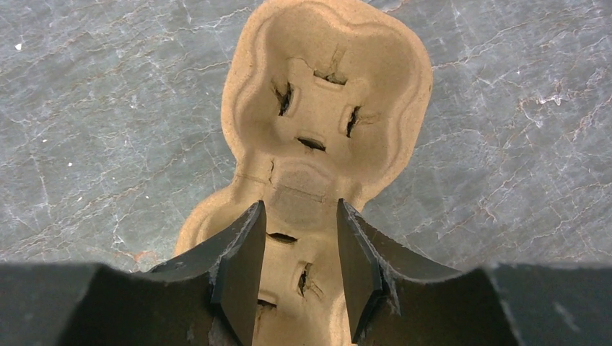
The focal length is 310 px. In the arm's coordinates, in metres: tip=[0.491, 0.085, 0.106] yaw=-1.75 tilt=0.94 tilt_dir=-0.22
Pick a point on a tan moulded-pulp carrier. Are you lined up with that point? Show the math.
Tan moulded-pulp carrier: at (325, 94)
Where the gripper would land, going straight down: (299, 207)
Offset right in the picture ~ 0.017 m
Offset up in the picture ~ 0.072 m
Picture right, in the arm's axes = (cos(yaw), sin(yaw)) = (cos(-1.75), sin(-1.75)) = (-0.178, -0.984)
Picture up, in the arm's axes = (-sin(yaw), cos(yaw)) = (0.984, -0.178)
Move = offset right * picture right + offset up * picture up = 0.017 * (-0.178, -0.984) + 0.072 * (0.984, -0.178) = (0.068, -0.030) m
Target = tip + move = (0.491, 0.085) + (0.068, -0.030) = (0.559, 0.055) m
Distance to move = sqrt(0.068**2 + (-0.030)**2) = 0.074 m
Lined up (within 0.02 m)? 0.074 >= 0.02, so no
